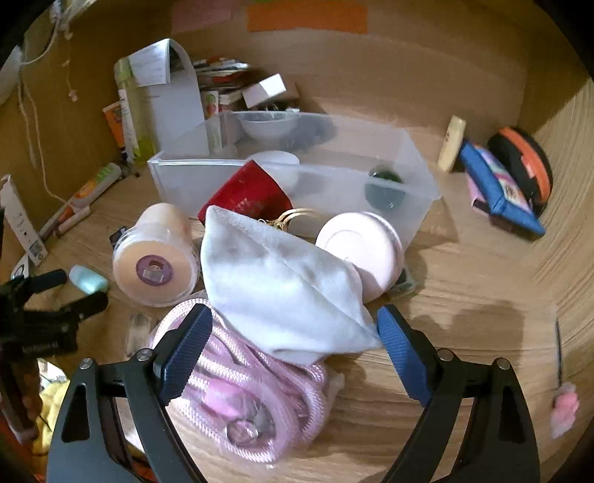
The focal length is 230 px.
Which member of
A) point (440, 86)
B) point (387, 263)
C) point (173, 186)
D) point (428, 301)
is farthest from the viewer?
point (440, 86)

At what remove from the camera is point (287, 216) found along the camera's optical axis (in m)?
0.180

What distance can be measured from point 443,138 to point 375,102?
0.142 metres

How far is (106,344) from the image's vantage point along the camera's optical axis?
133mm

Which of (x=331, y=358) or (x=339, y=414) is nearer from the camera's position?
(x=339, y=414)

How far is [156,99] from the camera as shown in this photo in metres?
0.283

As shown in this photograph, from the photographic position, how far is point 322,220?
185mm

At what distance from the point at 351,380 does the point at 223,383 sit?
0.080 metres

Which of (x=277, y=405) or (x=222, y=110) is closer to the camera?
(x=277, y=405)

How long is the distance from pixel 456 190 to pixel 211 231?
0.356 metres

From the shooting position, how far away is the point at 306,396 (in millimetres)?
102

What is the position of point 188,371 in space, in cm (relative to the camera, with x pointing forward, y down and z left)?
(7.6, 4.9, 4.2)

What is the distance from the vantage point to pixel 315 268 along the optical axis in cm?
9.5

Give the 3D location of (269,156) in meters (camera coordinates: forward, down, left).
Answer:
(0.254, -0.107, 0.028)

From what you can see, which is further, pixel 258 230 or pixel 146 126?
pixel 146 126

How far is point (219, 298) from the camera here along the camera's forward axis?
10.0 cm

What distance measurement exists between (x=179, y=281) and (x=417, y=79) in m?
0.433

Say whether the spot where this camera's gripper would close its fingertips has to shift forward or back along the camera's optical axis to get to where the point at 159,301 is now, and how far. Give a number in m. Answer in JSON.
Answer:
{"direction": "forward", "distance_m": 0.027}

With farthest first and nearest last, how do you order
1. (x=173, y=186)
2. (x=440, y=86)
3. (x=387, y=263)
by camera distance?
(x=440, y=86), (x=173, y=186), (x=387, y=263)

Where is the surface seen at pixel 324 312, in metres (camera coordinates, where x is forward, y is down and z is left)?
(0.093, 0.027, -0.013)

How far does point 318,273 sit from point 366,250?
51 millimetres

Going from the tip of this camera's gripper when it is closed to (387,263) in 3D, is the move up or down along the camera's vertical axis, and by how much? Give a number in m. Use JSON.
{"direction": "up", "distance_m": 0.027}

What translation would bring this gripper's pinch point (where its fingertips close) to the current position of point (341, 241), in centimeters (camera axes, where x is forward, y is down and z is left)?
(1.5, -4.1, -3.0)

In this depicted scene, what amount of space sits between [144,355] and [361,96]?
429 millimetres

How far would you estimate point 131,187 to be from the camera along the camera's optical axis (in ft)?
0.963

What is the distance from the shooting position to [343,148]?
0.936ft

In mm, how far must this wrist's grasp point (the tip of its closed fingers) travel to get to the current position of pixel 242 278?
48
